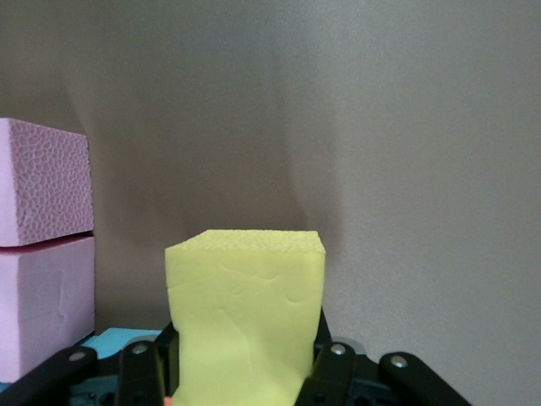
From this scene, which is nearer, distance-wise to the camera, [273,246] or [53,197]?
[273,246]

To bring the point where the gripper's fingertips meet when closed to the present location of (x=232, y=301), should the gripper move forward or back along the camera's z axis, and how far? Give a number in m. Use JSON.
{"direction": "back", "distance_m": 0.045}

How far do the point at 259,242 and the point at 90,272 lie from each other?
5.28 inches

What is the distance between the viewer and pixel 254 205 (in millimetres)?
198

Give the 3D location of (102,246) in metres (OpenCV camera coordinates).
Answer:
(-0.110, 0.026, 0.209)

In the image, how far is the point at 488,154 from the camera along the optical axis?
0.186m

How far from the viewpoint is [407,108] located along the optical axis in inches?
7.39

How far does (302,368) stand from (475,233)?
0.135 metres

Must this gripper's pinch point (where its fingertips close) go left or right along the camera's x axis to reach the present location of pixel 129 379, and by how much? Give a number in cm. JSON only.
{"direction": "left", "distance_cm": 3.0}

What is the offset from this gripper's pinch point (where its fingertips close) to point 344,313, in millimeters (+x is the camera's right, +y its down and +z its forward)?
(54, 3, 35)

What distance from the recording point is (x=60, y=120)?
0.206 m

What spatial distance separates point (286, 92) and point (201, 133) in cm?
5.7

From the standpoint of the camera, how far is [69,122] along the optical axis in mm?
205

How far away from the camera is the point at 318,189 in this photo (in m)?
0.195

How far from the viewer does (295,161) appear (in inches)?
7.67

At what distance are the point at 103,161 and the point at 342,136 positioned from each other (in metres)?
0.149

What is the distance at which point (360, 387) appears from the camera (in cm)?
10.0

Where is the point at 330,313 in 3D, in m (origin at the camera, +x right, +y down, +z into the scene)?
(0.035, 0.065, 0.200)

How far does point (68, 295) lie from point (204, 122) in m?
0.128

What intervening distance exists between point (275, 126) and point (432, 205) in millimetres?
103

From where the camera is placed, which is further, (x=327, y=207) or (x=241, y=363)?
(x=327, y=207)

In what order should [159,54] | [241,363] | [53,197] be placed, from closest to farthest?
[241,363], [53,197], [159,54]

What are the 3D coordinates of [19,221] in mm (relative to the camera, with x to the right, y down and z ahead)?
(-120, 7, 154)

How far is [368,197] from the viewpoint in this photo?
19.3 centimetres

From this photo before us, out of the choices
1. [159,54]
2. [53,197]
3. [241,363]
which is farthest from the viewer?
[159,54]

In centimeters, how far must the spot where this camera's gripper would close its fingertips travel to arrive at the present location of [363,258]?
7.8
